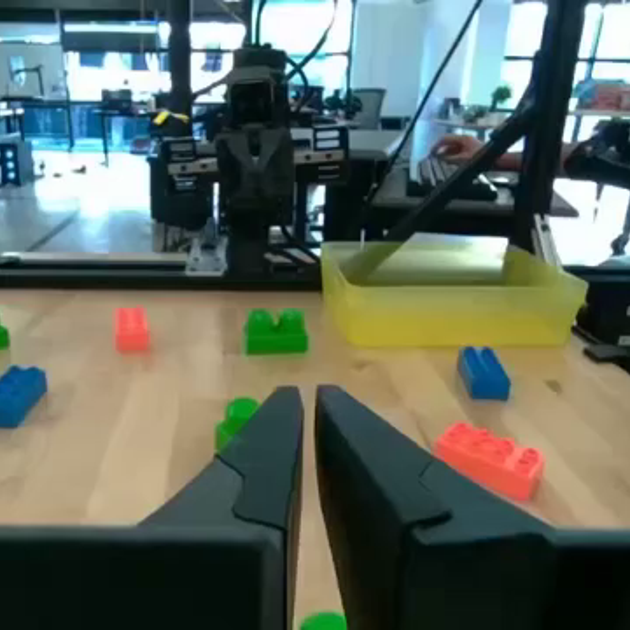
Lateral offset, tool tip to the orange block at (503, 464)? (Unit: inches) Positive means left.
-6
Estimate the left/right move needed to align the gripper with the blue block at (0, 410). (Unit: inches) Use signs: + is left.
+8
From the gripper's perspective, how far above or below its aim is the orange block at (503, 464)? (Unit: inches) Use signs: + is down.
+6
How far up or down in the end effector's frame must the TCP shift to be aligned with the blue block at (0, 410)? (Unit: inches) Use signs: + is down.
+6
